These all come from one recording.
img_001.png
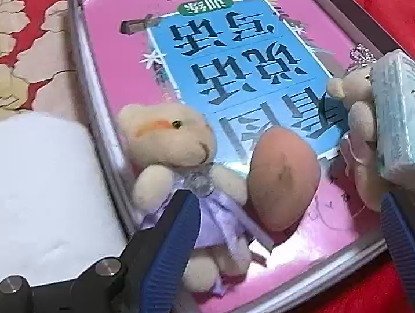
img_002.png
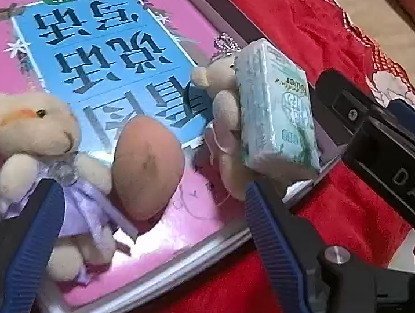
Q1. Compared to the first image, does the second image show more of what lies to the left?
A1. No

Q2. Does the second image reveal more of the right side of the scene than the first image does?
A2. Yes

